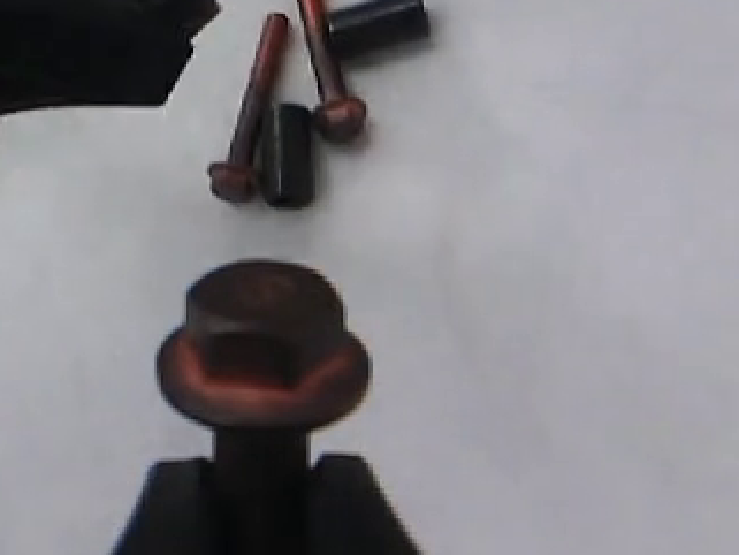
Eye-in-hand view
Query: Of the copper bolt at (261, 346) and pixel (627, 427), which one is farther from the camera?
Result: pixel (627, 427)
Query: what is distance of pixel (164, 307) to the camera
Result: about 39.0 cm
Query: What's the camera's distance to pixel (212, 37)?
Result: about 41.2 cm
